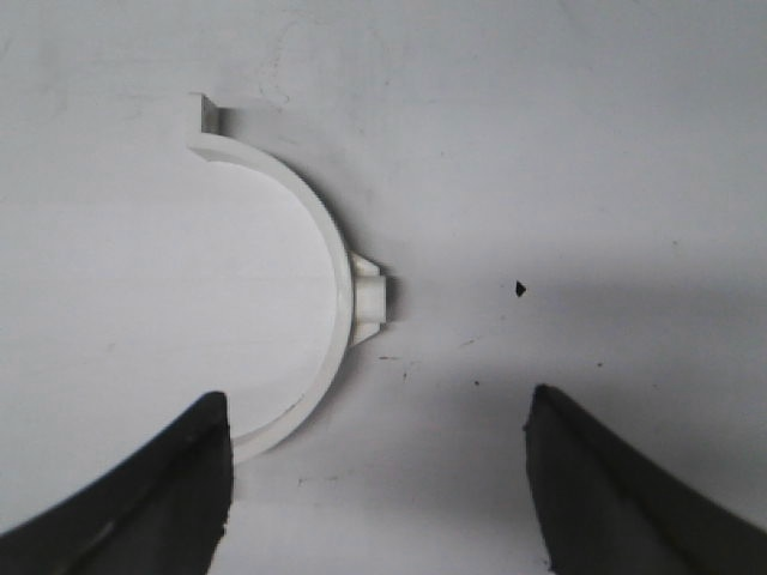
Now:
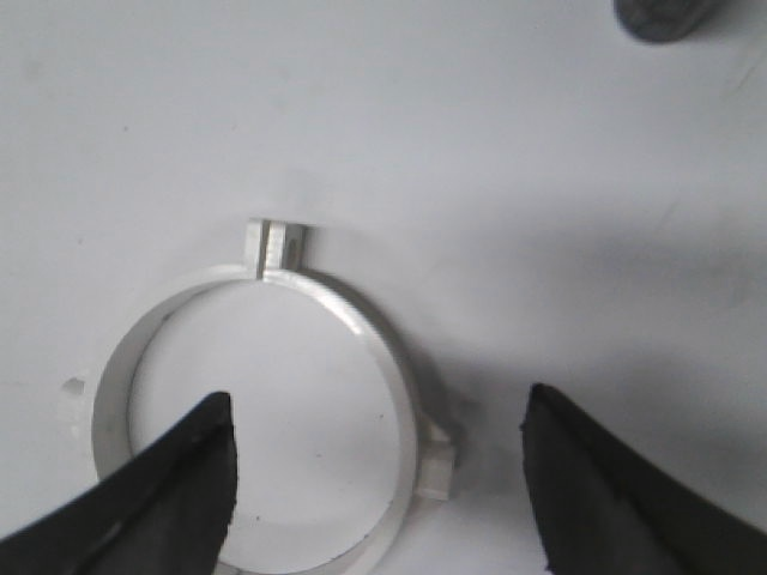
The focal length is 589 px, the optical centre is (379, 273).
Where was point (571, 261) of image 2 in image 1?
out of view
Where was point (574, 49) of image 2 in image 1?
out of view
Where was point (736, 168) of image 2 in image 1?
[48, 21]
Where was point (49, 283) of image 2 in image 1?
out of view
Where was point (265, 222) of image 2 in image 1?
out of view
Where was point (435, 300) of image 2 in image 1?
out of view
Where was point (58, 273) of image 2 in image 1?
out of view
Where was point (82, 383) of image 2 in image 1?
out of view
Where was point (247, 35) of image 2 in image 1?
out of view
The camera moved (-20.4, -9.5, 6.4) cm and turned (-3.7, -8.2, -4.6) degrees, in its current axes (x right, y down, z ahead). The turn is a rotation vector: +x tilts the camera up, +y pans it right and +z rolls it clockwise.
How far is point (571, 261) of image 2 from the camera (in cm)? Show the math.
In image 1: out of view, so can't triangulate
Depth ≈ 19.9 cm
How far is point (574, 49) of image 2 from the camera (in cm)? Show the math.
In image 1: out of view, so can't triangulate
Depth ≈ 19.6 cm
